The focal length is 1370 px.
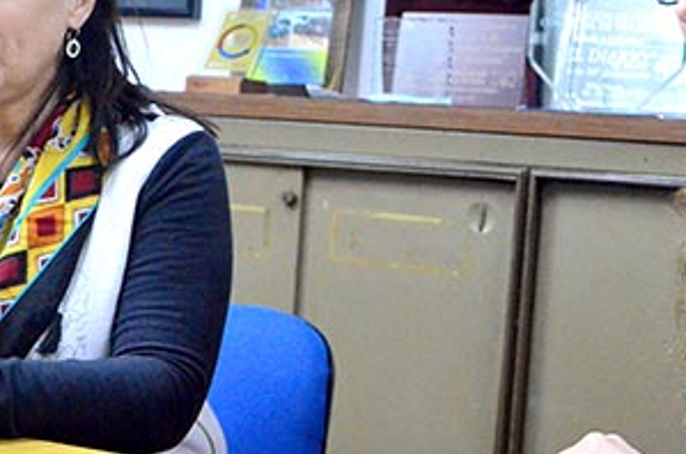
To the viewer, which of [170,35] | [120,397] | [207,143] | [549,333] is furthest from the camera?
[170,35]

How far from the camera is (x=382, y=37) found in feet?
10.2

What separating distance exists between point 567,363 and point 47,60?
123 cm

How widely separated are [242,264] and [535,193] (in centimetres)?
65

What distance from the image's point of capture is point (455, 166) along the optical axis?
2.60 m

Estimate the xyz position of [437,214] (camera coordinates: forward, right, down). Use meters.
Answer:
(2.64, 0.18, -0.02)

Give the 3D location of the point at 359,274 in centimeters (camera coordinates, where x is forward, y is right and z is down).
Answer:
(271, 3, 9)

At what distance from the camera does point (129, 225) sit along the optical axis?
158 centimetres

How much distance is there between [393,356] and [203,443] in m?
1.14

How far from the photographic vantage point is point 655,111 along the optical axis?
9.02 ft

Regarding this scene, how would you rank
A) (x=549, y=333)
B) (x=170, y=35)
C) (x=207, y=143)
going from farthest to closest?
(x=170, y=35) > (x=549, y=333) > (x=207, y=143)

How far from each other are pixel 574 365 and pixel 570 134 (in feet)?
1.41

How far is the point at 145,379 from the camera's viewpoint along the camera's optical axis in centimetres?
142

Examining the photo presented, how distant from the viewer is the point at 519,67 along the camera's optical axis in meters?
2.89

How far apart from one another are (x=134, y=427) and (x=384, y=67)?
1778 millimetres

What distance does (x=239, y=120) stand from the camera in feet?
9.28

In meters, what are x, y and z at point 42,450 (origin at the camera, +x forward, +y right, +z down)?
(1.28, -0.27, 0.20)

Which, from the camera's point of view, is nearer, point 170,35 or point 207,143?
point 207,143

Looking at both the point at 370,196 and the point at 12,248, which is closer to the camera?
the point at 12,248

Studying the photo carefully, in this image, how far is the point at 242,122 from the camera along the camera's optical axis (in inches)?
111

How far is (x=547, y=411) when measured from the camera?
2557mm

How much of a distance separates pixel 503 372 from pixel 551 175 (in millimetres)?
381

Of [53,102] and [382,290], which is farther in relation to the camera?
[382,290]
